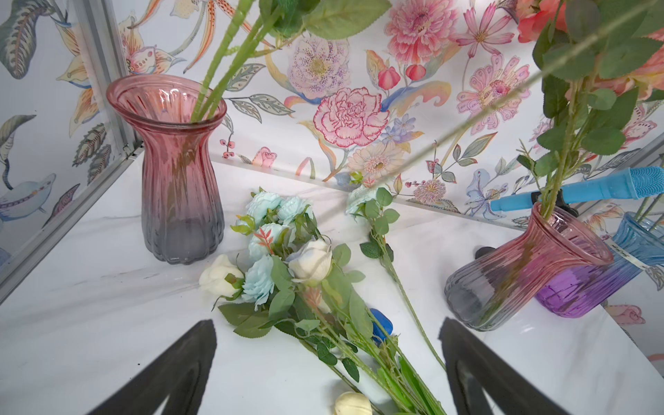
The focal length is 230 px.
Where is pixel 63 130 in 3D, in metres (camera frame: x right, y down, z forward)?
(-0.413, -0.104, 0.361)

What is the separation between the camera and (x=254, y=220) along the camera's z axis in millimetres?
363

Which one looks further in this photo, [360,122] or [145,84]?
[360,122]

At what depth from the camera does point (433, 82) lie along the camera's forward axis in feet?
1.527

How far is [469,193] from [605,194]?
277 mm

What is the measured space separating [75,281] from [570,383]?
30.05 inches

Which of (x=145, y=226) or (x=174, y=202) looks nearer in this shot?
(x=174, y=202)

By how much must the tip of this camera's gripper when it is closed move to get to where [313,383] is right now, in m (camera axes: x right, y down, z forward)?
(-0.020, 0.159, 0.192)

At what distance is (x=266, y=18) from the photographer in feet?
0.529

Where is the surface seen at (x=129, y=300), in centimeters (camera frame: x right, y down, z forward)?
(-24.6, 11.3, 28.6)

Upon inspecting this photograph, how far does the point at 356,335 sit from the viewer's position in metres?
0.303

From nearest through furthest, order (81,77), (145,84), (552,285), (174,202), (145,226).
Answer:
(145,84) < (174,202) < (145,226) < (81,77) < (552,285)

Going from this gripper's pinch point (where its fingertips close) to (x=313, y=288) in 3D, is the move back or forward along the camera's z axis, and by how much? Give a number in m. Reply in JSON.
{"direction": "forward", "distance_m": 0.216}

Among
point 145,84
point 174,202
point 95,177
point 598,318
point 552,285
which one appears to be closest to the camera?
point 145,84

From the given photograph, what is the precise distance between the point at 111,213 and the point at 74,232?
46 mm

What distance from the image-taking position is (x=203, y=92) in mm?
229

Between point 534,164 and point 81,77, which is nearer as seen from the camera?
point 534,164

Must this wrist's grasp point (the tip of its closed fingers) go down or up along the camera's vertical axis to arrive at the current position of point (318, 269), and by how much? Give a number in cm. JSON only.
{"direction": "down", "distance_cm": 3.1}

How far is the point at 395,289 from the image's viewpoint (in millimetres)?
420

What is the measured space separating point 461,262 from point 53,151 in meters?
0.764

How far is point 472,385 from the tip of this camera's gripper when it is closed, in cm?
5.2

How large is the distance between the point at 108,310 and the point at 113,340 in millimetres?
36

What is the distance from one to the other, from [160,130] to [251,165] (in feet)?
1.133

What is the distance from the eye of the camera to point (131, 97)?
0.230 metres

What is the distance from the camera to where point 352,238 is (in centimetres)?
47.2

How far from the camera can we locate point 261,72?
44.0 centimetres

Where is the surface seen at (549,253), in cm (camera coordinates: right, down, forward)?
(29.1, 6.3, 30.7)
